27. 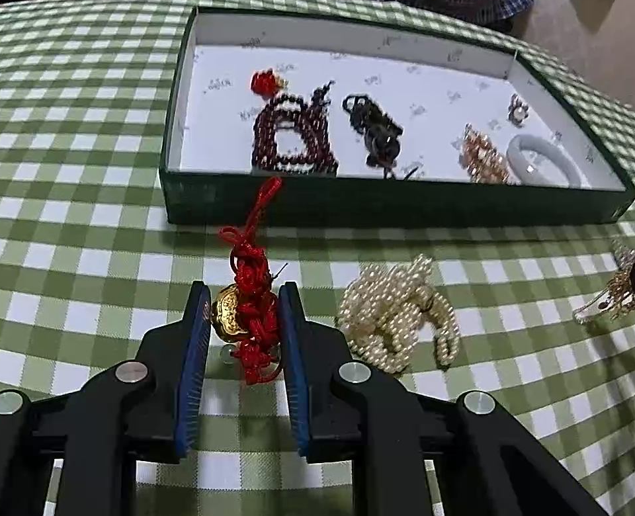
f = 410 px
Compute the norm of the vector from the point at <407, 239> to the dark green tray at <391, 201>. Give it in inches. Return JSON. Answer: {"value_in": 1.1}
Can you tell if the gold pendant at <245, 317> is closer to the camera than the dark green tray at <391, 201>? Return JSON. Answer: {"value": true}
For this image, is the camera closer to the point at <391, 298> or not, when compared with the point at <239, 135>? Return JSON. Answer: {"value": true}
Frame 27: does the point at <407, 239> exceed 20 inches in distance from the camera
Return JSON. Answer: {"value": false}
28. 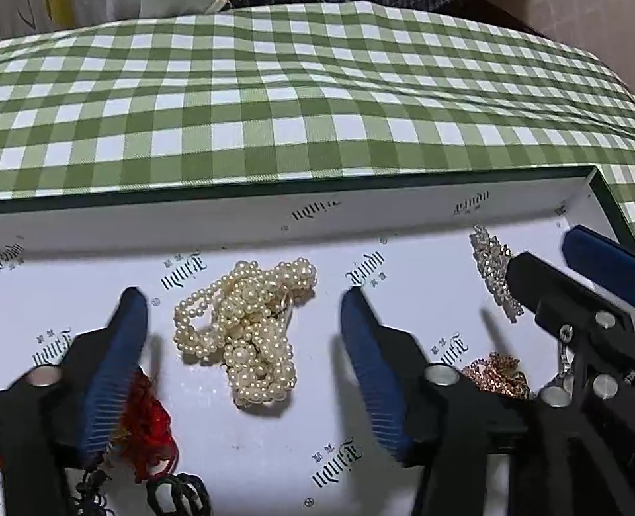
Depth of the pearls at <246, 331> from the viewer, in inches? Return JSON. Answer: {"value_in": 5.1}
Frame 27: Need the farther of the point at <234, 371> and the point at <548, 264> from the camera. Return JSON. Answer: {"value": "point at <548, 264>"}
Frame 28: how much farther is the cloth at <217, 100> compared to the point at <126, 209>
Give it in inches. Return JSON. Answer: {"value_in": 2.3}
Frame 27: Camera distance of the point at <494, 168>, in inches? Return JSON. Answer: {"value_in": 9.8}
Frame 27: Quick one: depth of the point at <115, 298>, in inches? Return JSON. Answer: {"value_in": 6.1}
